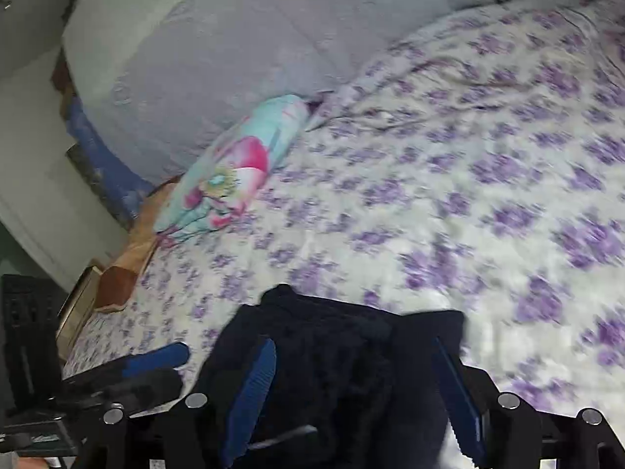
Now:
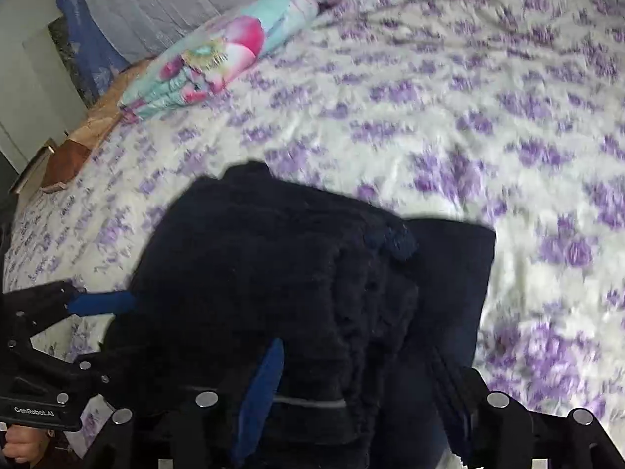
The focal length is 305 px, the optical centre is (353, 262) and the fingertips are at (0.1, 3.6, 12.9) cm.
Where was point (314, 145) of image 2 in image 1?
[327, 261]
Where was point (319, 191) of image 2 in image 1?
[334, 303]
